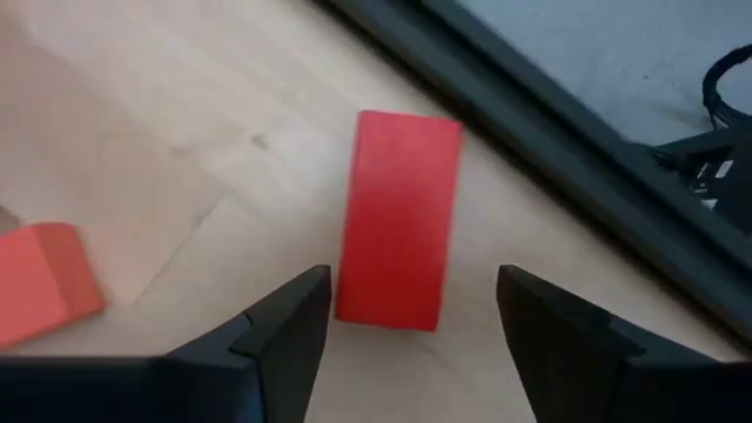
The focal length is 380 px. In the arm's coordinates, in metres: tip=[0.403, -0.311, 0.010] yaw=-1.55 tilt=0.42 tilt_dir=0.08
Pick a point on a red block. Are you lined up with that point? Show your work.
Red block: at (398, 217)
Where the gripper would land: (414, 277)
Gap right in the image ≈ -0.005 m
Gap up in the image ≈ 0.017 m
Image right, in the arm's axes = (cos(yaw), sin(yaw)) = (cos(-1.55), sin(-1.55)) = (0.021, -1.000)
Image up, in the arm's axes = (-sin(yaw), cos(yaw)) = (1.000, 0.021)
Move = gap right × image right + gap up × image up = -0.005 × (0.021, -1.000) + 0.017 × (1.000, 0.021) = (0.017, 0.005) m
Goal = tip + move = (0.403, -0.311) + (0.017, 0.005) = (0.420, -0.306) m
Distance to move = √(0.017² + 0.005²) = 0.018 m
Lined up (within 0.02 m)? 0.018 < 0.02, so yes
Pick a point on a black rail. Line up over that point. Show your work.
Black rail: at (551, 153)
Where the gripper would land: (414, 277)
Gap right in the image ≈ 0.036 m
Gap up in the image ≈ 0.034 m
Image right, in the arm's axes = (cos(yaw), sin(yaw)) = (cos(-1.55), sin(-1.55)) = (0.021, -1.000)
Image up, in the arm's axes = (-sin(yaw), cos(yaw)) = (1.000, 0.021)
Move = gap right × image right + gap up × image up = 0.036 × (0.021, -1.000) + 0.034 × (1.000, 0.021) = (0.035, -0.035) m
Goal = tip + move = (0.403, -0.311) + (0.035, -0.035) = (0.438, -0.346) m
Distance to move = √(0.035² + (-0.035)²) = 0.049 m
Already lined up (within 0.02 m)? 0.049 ≥ 0.02, so no
